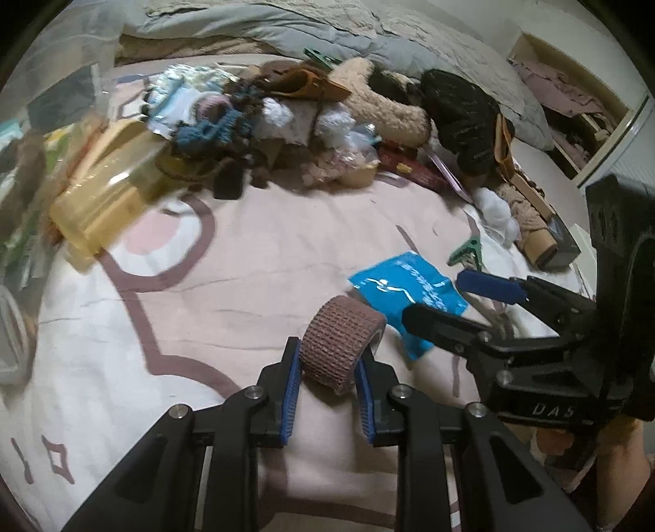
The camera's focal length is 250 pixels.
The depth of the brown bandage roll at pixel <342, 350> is 0.10 metres.
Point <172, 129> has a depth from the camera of 0.14 metres.
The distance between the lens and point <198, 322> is 0.13 metres.
